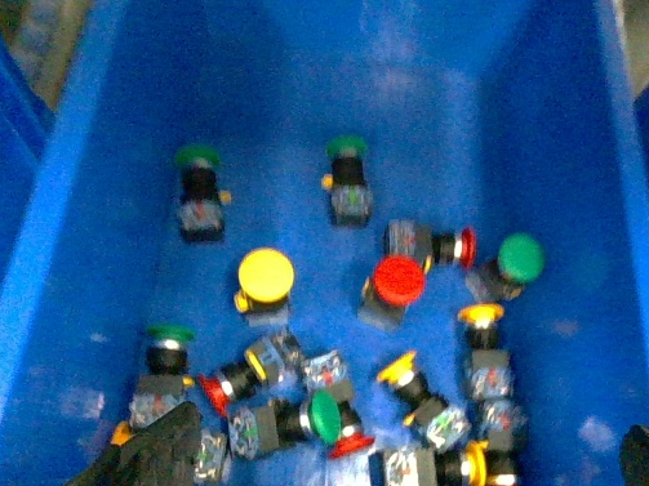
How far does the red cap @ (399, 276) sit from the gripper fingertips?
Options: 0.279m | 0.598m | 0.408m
0.279m
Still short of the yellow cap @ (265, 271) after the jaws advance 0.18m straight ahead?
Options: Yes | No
Yes
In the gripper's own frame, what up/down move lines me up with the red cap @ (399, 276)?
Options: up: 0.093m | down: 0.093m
down: 0.093m
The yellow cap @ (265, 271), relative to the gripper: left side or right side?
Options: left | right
left
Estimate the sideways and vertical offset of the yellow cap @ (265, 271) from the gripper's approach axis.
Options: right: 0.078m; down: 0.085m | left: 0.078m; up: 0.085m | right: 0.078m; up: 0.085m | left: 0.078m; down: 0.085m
left: 0.078m; down: 0.085m
